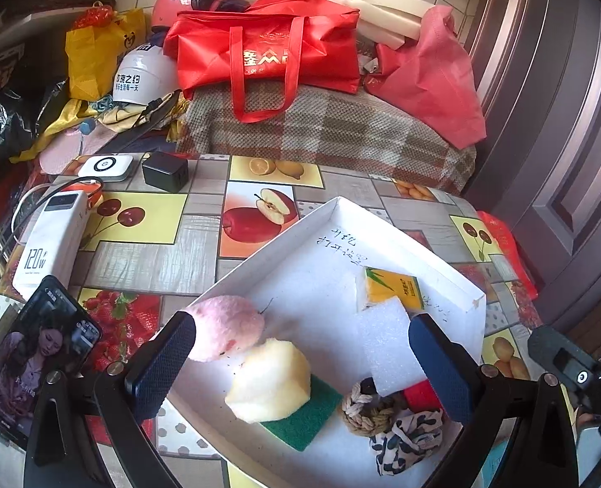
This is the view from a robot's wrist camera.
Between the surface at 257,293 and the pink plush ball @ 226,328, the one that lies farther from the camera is the surface at 257,293.
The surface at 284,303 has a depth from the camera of 25 cm.
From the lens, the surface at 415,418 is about 14 cm away.
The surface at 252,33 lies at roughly 36 cm from the camera.
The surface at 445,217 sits 44 cm from the camera.
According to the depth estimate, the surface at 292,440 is 14 cm from the camera.
